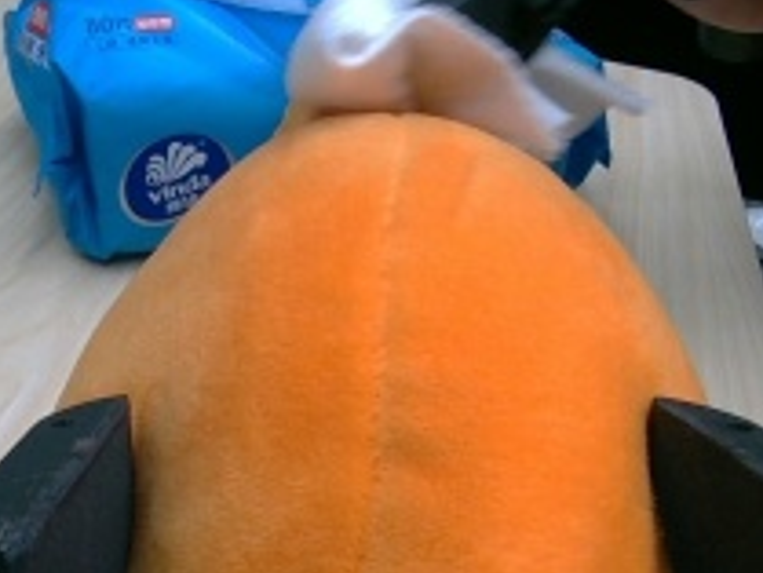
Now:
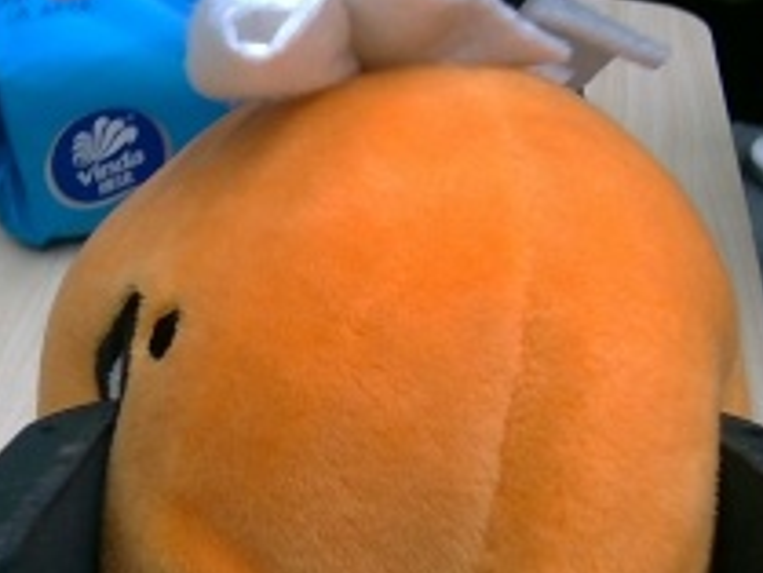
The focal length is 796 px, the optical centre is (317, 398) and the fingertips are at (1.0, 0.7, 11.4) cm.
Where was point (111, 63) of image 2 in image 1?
[188, 93]
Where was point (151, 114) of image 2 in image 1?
[221, 141]
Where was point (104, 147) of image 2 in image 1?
[175, 170]
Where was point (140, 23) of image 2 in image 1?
[217, 59]
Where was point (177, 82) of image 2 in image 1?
[248, 112]
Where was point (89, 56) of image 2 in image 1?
[169, 85]
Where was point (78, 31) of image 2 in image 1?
[161, 62]
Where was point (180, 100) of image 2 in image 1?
[249, 129]
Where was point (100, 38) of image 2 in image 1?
[181, 70]
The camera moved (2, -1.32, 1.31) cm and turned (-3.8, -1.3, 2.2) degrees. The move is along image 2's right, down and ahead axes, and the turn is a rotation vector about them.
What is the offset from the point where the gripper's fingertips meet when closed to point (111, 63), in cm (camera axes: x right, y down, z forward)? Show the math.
Same point in image 1: (188, 93)
Lens distortion: small
Without the rotation = (188, 93) rotated by (3.8, 1.3, -2.2) degrees = (190, 37)
Disparity in x = 190 - 111 = 79 px
Pixels from centre = 190 - 317 = -127 px
Depth = (focal length * move right - pixels from centre * move ahead) / disparity = (796 * 2 - (-127) * 1.31) / 79 = (1592 - (-166.37)) / 79 = 1758.37 / 79 = 22.3 cm
Right of the camera = (x - centre x) * depth / focal length = (111 - 317) * 22.3 / 796 = -5.8 cm
Down from the camera = (y - centre y) * depth / focal length = (63 - 398) * 22.3 / 796 = -9.4 cm
Offset = (right, down, depth) - fingertips = (-5.8, -9.4, 22.3) - (1.0, 0.7, 11.4) = (-6.8, -10.1, 10.9) cm
Between the fingers? no
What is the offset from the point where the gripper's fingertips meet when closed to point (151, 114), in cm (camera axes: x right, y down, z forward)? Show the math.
Same point in image 1: (221, 141)
Lens distortion: small
Without the rotation = (221, 141) rotated by (3.8, 1.3, -2.2) degrees = (226, 86)
Disparity in x = 226 - 151 = 75 px
Pixels from centre = 226 - 317 = -91 px
Depth = (focal length * move right - pixels from centre * move ahead) / disparity = (796 * 2 - (-91) * 1.31) / 75 = (1592 - (-119.21)) / 75 = 1711.21 / 75 = 22.8 cm
Right of the camera = (x - centre x) * depth / focal length = (151 - 317) * 22.8 / 796 = -4.8 cm
Down from the camera = (y - centre y) * depth / focal length = (114 - 398) * 22.8 / 796 = -8.1 cm
Offset = (right, down, depth) - fingertips = (-4.8, -8.1, 22.8) - (1.0, 0.7, 11.4) = (-5.8, -8.8, 11.4) cm
Between the fingers? no
